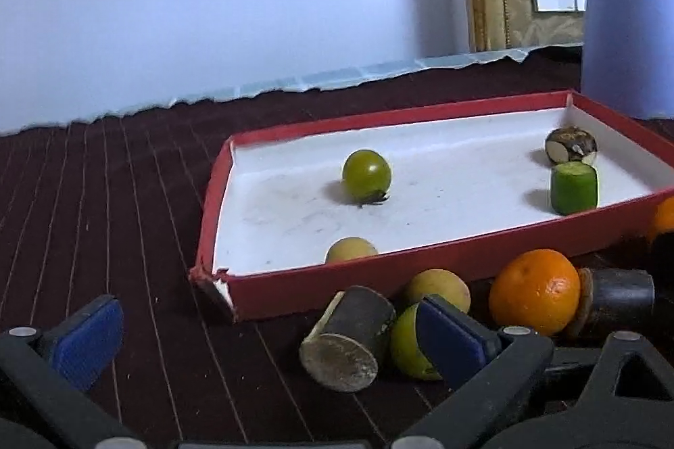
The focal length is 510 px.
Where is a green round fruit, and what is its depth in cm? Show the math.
Position in the image: (364, 172)
Opposite edges: (366, 149), (366, 204)
Span in the image = 204 - 149 = 55 px
True span ≈ 3.7 cm
Distance = focal length × true span / span in the image = 510 × 3.7 / 55 = 34.3 cm
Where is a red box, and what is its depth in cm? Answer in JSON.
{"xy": [314, 284], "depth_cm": 23.3}
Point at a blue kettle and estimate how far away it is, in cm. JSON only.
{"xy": [648, 1], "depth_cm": 36.7}
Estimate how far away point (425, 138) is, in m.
0.405
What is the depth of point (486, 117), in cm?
40.2
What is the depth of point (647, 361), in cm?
6.9
